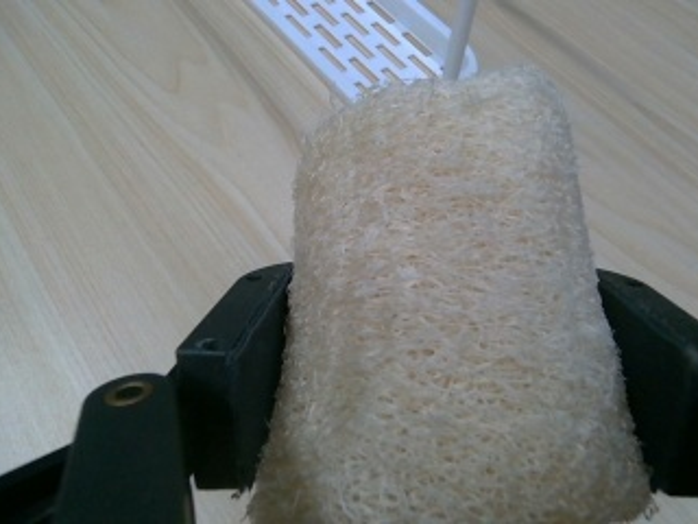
Q: Find a beige loofah sponge and give the pixel.
A: x=441, y=304
